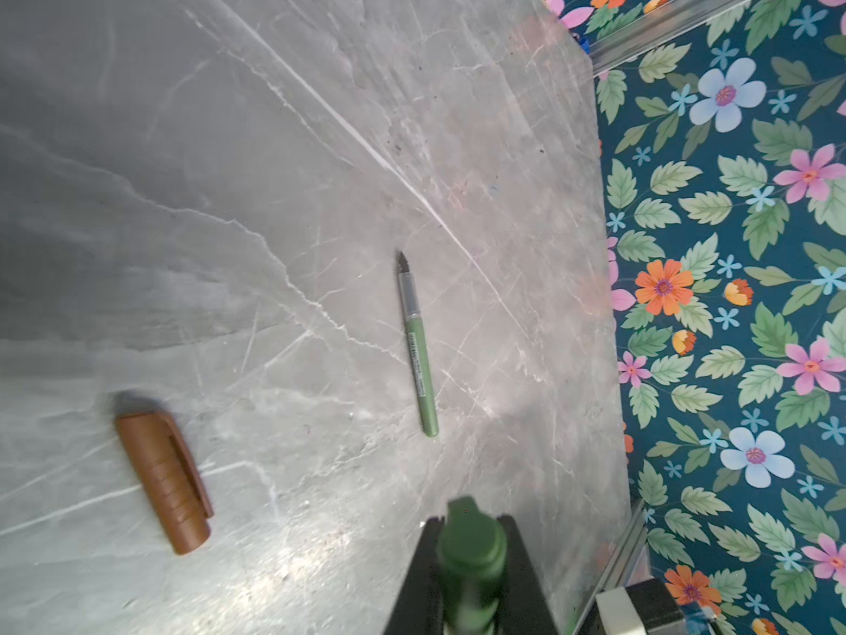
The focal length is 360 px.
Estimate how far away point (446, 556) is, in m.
0.066
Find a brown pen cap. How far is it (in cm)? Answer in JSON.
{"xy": [152, 440], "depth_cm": 13.9}
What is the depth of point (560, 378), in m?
0.437
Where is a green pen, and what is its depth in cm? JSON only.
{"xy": [409, 302], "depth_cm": 25.0}
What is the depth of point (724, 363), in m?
0.573
